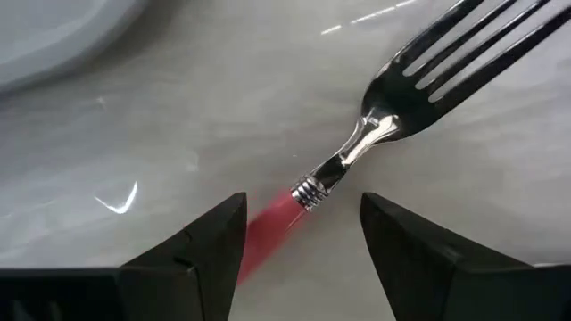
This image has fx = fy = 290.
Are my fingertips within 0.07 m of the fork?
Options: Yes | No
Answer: Yes
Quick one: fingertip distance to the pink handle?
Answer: 0.017 m
